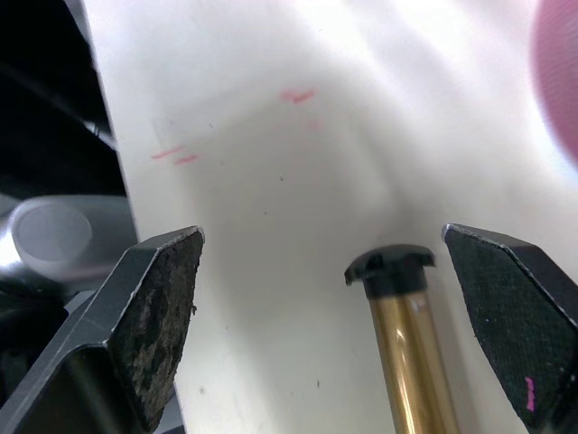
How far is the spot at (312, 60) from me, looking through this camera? 0.256 metres
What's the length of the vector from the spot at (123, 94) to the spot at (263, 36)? 0.120 metres
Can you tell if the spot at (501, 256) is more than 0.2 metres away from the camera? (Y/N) N
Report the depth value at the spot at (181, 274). 0.084 metres
